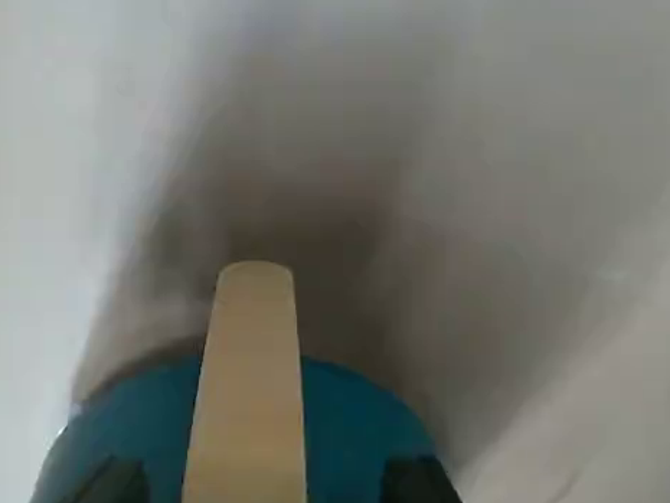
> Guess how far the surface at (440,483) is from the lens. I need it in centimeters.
It's roughly 11.9 cm from the lens.
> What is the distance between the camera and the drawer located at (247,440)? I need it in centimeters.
The camera is 15.8 cm from the drawer located at (247,440).
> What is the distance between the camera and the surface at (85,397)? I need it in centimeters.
Estimated at 28.6 cm.
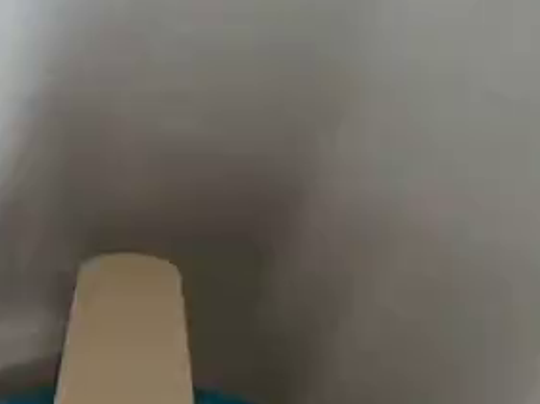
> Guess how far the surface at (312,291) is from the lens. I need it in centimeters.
It's roughly 26.4 cm from the lens.
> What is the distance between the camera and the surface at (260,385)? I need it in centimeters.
The camera is 27.8 cm from the surface at (260,385).
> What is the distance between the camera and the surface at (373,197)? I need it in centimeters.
Estimated at 25.3 cm.
